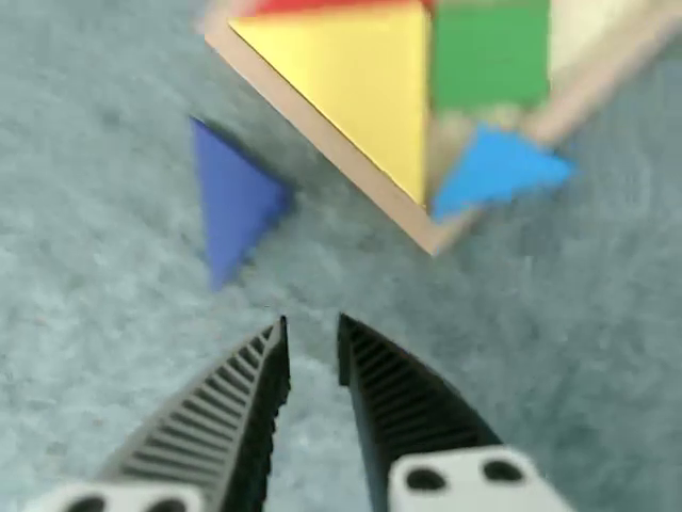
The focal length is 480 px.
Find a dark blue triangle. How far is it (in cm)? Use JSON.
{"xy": [233, 197], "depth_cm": 17.6}
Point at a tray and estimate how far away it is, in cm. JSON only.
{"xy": [317, 128], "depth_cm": 17.1}
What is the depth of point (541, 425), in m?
0.17
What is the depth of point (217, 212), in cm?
17.7
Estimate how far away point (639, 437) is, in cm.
16.2
